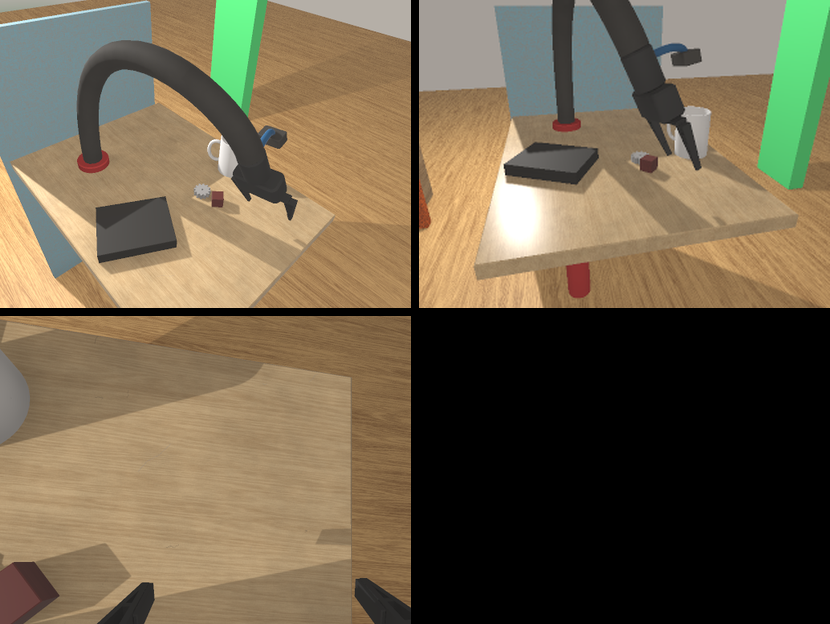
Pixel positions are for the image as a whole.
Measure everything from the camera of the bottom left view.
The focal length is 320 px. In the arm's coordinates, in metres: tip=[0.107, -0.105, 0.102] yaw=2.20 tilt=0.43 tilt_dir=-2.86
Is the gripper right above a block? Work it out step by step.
Block: at (20, 595)
Going straight down, the gripper lands at: (230, 579)
Offset right in the image ≈ -0.134 m
Offset up in the image ≈ -0.004 m
Image right, in the arm's axes = (cos(yaw), sin(yaw)) = (cos(2.20), sin(2.20)) = (-0.589, 0.808)
Image up, in the arm's axes = (-sin(yaw), cos(yaw)) = (-0.808, -0.589)
Move = offset right × image right + offset up × image up = -0.134 × (-0.589, 0.808) + (-0.004) × (-0.808, -0.589) = (0.082, -0.106) m
Goal = tip + move = (0.107, -0.105) + (0.082, -0.106) = (0.189, -0.211) m
Distance to move = √(0.082² + (-0.106)²) = 0.134 m
Lined up (within 0.02 m)? 0.134 ≥ 0.02, so no
